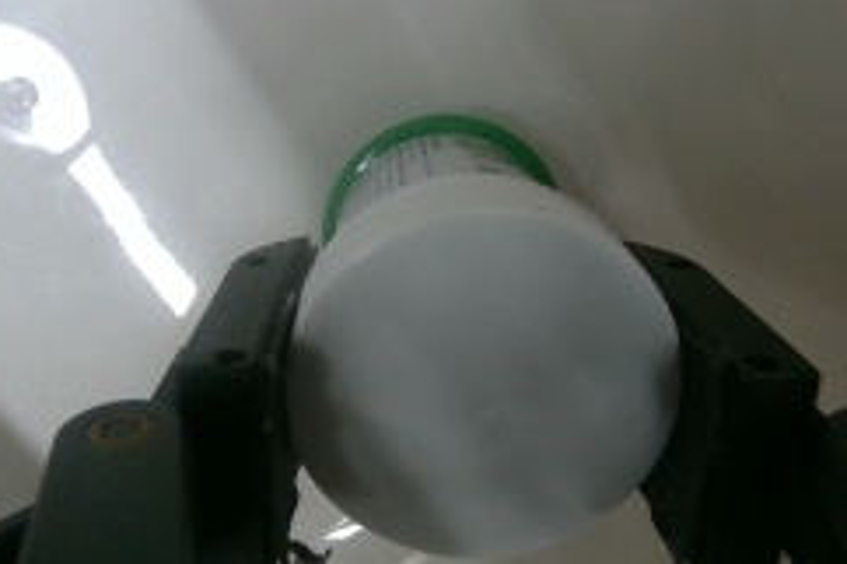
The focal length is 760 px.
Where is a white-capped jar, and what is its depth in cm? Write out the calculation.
Position in the image: (467, 359)
Opposite edges: (322, 490), (596, 225)
Span in pixels = sqrt((596 - 322)**2 + (490 - 225)**2) = 381 px
True span ~ 4.1 cm
Distance from the camera = focal length * true span / span in pixels = 760 * 4.1 / 381 = 8.2 cm
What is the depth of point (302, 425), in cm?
8.2
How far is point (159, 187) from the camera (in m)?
0.134
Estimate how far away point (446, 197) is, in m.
0.080
